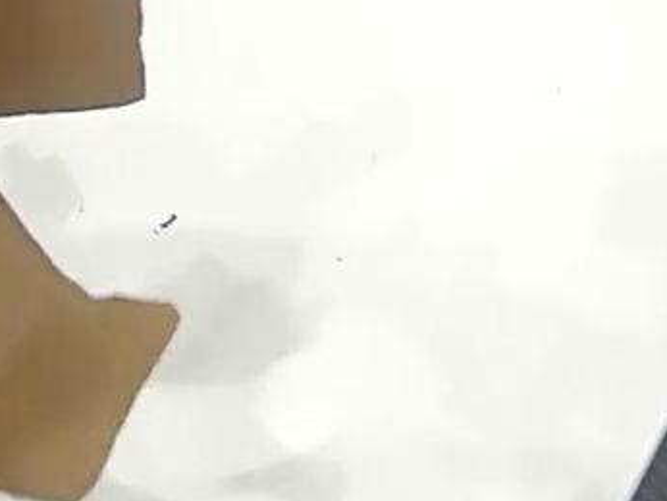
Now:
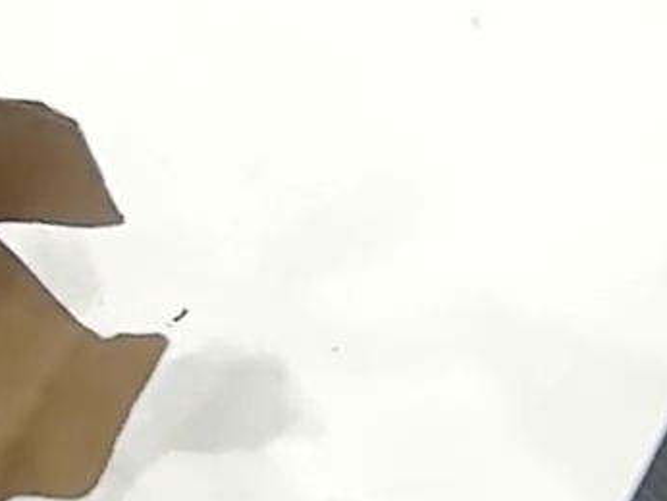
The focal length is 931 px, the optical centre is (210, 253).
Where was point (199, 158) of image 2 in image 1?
[190, 50]
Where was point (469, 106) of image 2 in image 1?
out of view
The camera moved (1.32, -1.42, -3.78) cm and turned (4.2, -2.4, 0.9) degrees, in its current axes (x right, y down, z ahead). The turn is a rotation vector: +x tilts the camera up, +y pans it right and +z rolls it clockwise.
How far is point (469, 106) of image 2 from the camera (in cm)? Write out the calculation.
In image 1: out of view, so can't triangulate
Depth by eye ≈ 44.0 cm
